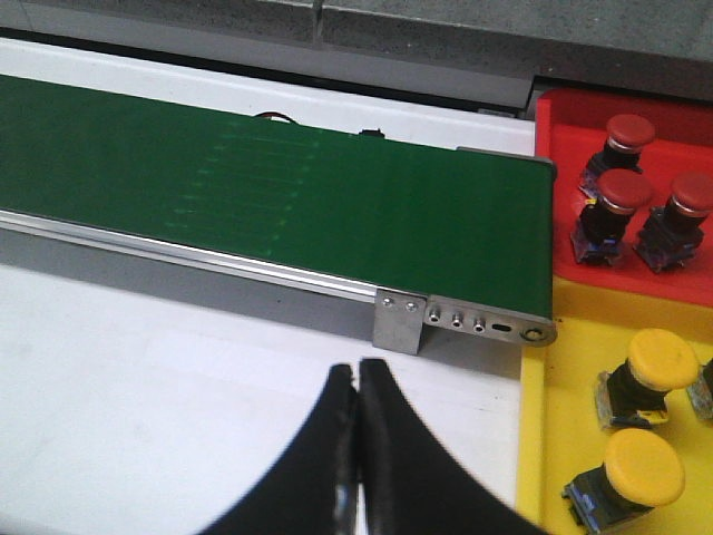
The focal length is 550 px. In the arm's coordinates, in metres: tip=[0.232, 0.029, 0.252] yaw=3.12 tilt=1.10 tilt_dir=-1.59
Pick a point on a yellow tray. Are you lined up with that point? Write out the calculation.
Yellow tray: pixel (563, 440)
Going straight down, the gripper lands: below the image
Error right in the image ≈ 0.128 m
Error up in the image ≈ 0.097 m
Image right, in the arm's axes = (cos(yaw), sin(yaw)) = (cos(3.12), sin(3.12)) = (-1.000, 0.022)
Image up, in the arm's axes = (-sin(yaw), cos(yaw)) = (-0.022, -1.000)
Move = error right · image right + error up · image up = 0.128 · (-1.000, 0.022) + 0.097 · (-0.022, -1.000) = (-0.130, -0.094) m
Goal = tip + move = (0.232, 0.029) + (-0.130, -0.094) = (0.102, -0.065) m
Length of the move = √((-0.130)² + (-0.094)²) = 0.160 m
Lined up (within 0.02 m)? 0.160 ≥ 0.02, so no
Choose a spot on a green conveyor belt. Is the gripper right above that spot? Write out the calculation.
Green conveyor belt: pixel (402, 216)
Going straight down, the gripper lands: below the image
Error right in the image ≈ 0.030 m
Error up in the image ≈ 0.229 m
Image right, in the arm's axes = (cos(yaw), sin(yaw)) = (cos(3.12), sin(3.12)) = (-1.000, 0.022)
Image up, in the arm's axes = (-sin(yaw), cos(yaw)) = (-0.022, -1.000)
Move = error right · image right + error up · image up = 0.030 · (-1.000, 0.022) + 0.229 · (-0.022, -1.000) = (-0.035, -0.228) m
Goal = tip + move = (0.232, 0.029) + (-0.035, -0.228) = (0.197, -0.199) m
Length of the move = √((-0.035)² + (-0.228)²) = 0.231 m
Lined up (within 0.02 m)? 0.231 ≥ 0.02, so no
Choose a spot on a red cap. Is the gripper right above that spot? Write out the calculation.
Red cap: pixel (632, 130)
Going straight down, the gripper lands: below the image
Error right in the image ≈ 0.218 m
Error up in the image ≈ 0.317 m
Image right, in the arm's axes = (cos(yaw), sin(yaw)) = (cos(3.12), sin(3.12)) = (-1.000, 0.022)
Image up, in the arm's axes = (-sin(yaw), cos(yaw)) = (-0.022, -1.000)
Move = error right · image right + error up · image up = 0.218 · (-1.000, 0.022) + 0.317 · (-0.022, -1.000) = (-0.225, -0.312) m
Goal = tip + move = (0.232, 0.029) + (-0.225, -0.312) = (0.007, -0.283) m
Length of the move = √((-0.225)² + (-0.312)²) = 0.385 m
Lined up (within 0.02 m)? 0.385 ≥ 0.02, so no
